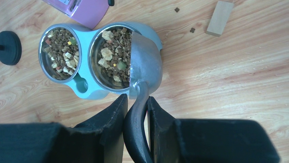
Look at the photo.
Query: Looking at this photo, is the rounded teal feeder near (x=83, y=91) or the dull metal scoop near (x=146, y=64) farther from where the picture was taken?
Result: the rounded teal feeder
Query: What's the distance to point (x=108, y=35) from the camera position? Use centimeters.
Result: 27.9 cm
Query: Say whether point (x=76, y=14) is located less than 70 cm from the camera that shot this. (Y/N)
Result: Y
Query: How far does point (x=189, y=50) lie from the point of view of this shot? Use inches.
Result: 11.0 in
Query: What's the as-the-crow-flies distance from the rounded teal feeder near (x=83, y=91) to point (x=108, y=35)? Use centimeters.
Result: 13.4 cm
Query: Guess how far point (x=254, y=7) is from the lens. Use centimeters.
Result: 23.8 cm
